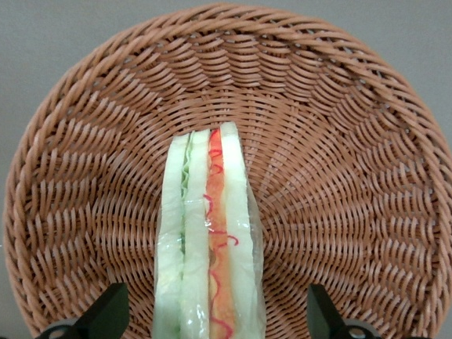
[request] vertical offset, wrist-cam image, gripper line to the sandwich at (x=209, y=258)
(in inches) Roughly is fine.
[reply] Up by 1 inch
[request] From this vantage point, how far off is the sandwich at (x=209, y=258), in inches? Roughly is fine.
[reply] Around 6 inches
